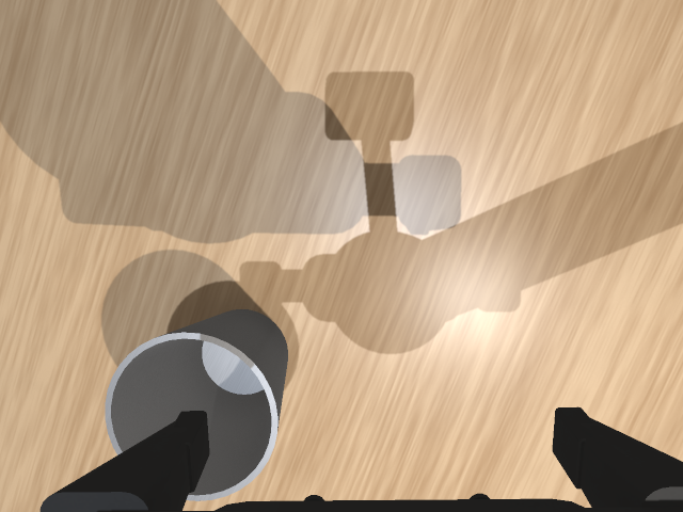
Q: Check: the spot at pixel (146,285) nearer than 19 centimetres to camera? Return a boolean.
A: False
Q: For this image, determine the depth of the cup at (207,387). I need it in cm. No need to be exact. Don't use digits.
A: Thirty-five centimetres.
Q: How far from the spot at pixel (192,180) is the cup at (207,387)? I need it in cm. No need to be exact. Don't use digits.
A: Thirteen centimetres.
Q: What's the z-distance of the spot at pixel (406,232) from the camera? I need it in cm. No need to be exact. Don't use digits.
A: Thirty-five centimetres.
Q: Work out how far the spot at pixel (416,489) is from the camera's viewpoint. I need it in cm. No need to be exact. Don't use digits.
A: Thirty-seven centimetres.
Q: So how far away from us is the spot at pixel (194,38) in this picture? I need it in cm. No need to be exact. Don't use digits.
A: Thirty-four centimetres.
